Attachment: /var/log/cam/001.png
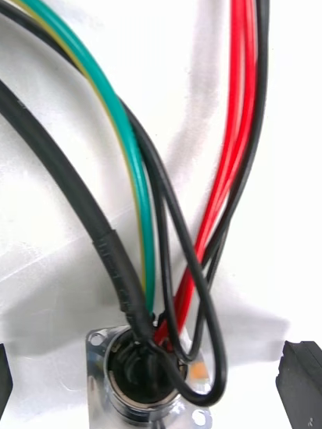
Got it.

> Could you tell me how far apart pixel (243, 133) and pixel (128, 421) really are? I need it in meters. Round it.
About 0.09 metres apart.
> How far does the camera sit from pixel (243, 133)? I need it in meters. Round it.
0.08 metres from the camera.
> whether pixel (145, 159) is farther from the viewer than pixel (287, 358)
No.
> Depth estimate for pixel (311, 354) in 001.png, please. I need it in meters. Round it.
0.09 metres or so.
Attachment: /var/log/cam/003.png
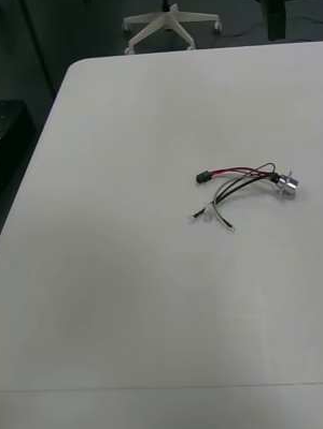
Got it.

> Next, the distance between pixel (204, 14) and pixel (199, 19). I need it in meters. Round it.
0.06 metres or so.
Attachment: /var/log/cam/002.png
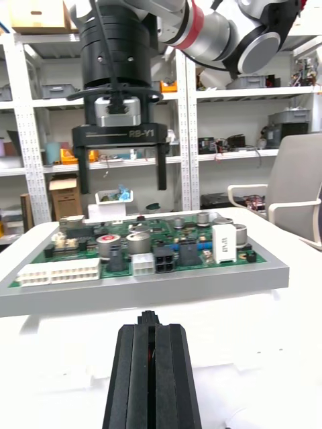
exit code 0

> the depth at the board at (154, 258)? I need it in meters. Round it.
Around 0.18 metres.
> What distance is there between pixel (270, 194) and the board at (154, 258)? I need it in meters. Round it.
My estimate is 1.38 metres.
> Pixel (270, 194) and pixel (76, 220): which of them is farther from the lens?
I think pixel (270, 194).
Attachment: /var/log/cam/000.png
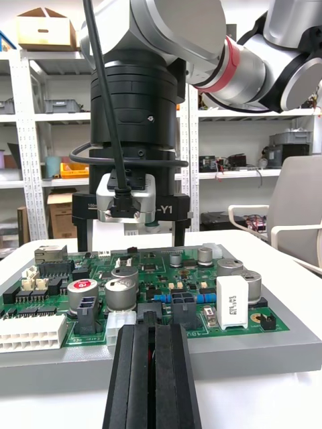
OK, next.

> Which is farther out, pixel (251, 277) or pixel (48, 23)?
Pixel (48, 23) is more distant.
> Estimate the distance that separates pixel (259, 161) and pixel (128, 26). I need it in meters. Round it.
~2.75 metres
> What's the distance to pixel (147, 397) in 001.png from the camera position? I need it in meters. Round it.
0.09 metres.
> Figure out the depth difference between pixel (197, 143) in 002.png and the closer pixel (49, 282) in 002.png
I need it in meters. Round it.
It's 2.15 metres deeper.
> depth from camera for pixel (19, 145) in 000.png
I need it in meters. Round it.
The camera is 2.17 metres from pixel (19, 145) in 000.png.
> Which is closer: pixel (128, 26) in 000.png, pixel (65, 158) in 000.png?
That would be pixel (128, 26) in 000.png.
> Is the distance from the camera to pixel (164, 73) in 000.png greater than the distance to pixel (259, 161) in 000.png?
No.
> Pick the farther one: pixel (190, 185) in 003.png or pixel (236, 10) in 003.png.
That would be pixel (236, 10) in 003.png.
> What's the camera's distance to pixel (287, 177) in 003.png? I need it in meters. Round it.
Around 0.70 metres.
